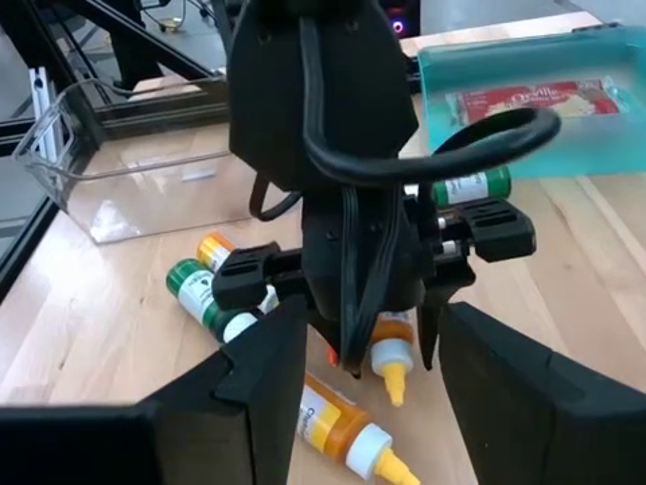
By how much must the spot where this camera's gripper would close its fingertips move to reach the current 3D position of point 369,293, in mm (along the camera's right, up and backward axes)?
(3, -1, -52)

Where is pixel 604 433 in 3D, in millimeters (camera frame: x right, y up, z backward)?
(33, -22, -49)

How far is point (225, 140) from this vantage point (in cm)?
56.3

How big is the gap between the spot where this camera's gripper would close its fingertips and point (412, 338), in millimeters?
196

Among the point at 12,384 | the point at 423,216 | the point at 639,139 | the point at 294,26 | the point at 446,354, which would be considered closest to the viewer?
the point at 446,354

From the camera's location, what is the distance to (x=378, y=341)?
11.40 inches

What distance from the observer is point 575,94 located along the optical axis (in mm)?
489

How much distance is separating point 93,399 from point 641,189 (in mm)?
493

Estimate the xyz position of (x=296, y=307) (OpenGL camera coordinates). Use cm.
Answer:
(-0.6, -1.4, -9.6)

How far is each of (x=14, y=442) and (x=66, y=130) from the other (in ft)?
2.050

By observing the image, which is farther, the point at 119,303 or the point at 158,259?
the point at 158,259

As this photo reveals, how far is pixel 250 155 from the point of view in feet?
0.498

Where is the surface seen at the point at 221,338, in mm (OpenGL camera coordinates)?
(-75, -71, -325)

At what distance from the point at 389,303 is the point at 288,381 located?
10.9cm

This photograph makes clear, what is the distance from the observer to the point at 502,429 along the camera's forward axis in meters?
0.073

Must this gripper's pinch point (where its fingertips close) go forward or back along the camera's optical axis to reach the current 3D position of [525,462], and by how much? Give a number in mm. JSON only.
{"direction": "back", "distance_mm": 43}

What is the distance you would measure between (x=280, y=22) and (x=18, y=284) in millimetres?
421

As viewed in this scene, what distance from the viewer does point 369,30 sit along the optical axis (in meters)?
0.135

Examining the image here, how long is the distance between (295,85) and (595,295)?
292 mm

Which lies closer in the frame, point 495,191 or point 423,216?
point 423,216

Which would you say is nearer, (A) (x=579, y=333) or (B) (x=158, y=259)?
(A) (x=579, y=333)

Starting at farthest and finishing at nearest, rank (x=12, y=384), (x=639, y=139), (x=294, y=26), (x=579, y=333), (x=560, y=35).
1. (x=560, y=35)
2. (x=639, y=139)
3. (x=12, y=384)
4. (x=579, y=333)
5. (x=294, y=26)

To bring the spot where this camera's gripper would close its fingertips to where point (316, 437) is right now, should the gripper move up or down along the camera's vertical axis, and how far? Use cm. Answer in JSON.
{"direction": "down", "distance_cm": 9.5}

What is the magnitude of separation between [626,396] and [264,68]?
0.419 feet

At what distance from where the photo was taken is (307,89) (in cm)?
13.6

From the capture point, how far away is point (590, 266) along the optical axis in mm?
338

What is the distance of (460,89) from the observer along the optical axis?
0.543 m
